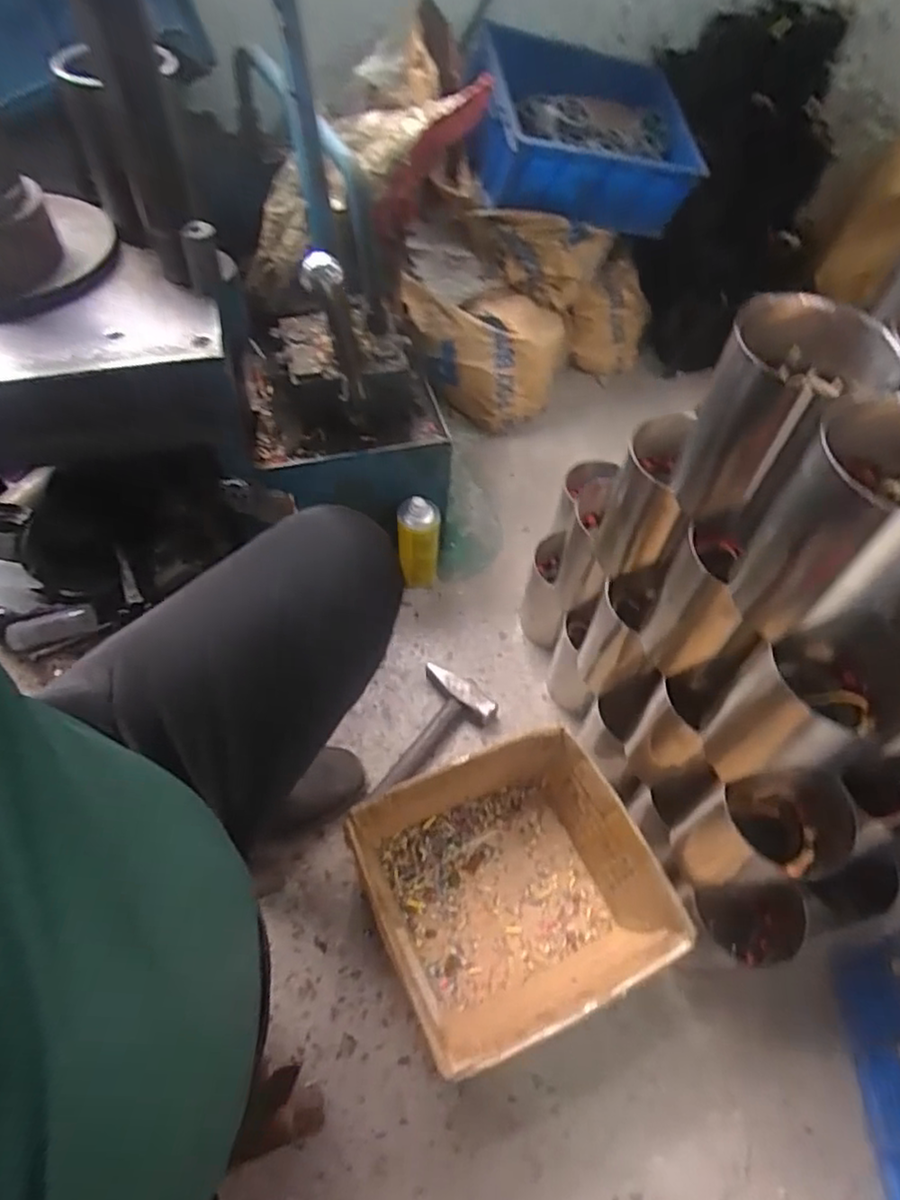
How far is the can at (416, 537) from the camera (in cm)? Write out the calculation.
Endpoints: (418, 496), (418, 588)
True size ≈ 14.9 cm
Apparent size = 588 - 496 = 92 px
Focal length ≈ 660 px
Distance = focal length · true size / apparent size = 660 · 14.9 / 92 = 106.9 cm
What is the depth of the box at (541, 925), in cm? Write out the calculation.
Endpoints: (386, 956), (637, 830)
True size ≈ 33.7 cm
Apparent size = √((637 - 386)² + (956 - 830)²) = 281 px
Distance = focal length · true size / apparent size = 660 · 33.7 / 281 = 79.2 cm
